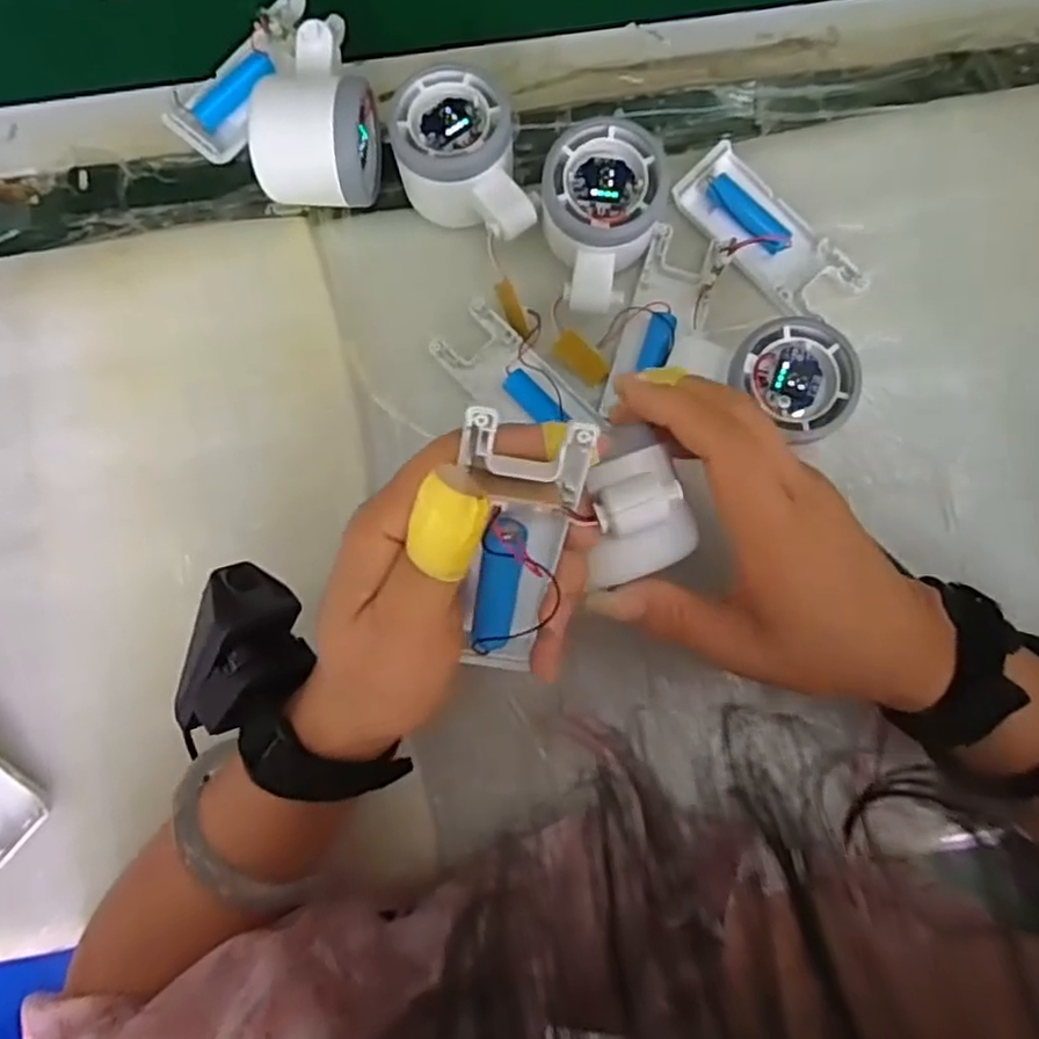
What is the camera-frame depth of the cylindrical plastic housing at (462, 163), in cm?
38.0
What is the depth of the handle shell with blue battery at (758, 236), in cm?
38.9
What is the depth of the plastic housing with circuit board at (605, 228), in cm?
37.1
